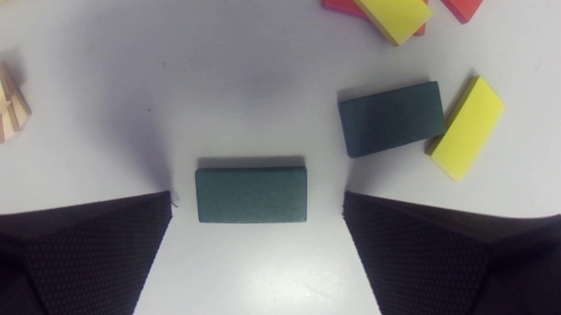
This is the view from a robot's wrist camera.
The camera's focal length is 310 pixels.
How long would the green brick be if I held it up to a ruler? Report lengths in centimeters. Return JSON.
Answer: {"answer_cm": 4.1}
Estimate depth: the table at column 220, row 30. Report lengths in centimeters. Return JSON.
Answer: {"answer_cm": 11.3}
